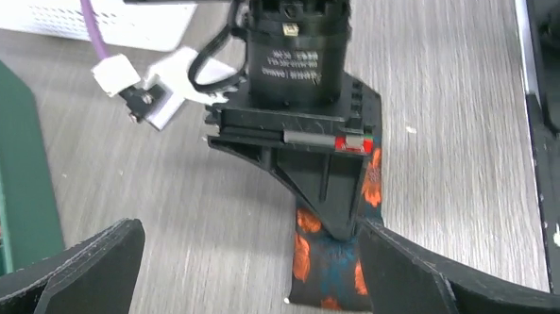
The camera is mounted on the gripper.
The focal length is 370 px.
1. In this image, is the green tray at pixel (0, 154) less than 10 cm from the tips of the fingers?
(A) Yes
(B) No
B
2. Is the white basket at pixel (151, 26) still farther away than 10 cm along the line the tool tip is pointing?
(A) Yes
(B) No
A
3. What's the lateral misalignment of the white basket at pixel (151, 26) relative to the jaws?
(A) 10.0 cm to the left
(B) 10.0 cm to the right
A
